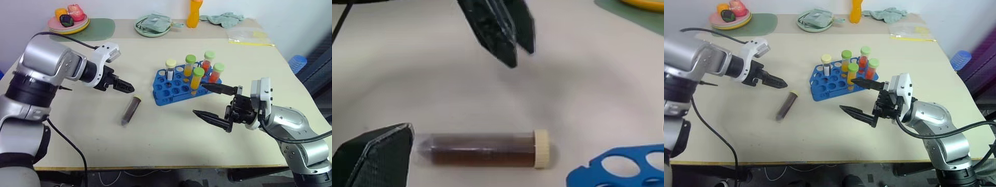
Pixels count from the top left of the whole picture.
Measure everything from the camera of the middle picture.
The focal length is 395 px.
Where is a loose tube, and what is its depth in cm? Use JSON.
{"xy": [482, 149], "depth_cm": 31.9}
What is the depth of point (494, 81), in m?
0.469
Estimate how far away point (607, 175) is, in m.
0.272
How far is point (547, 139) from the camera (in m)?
0.325
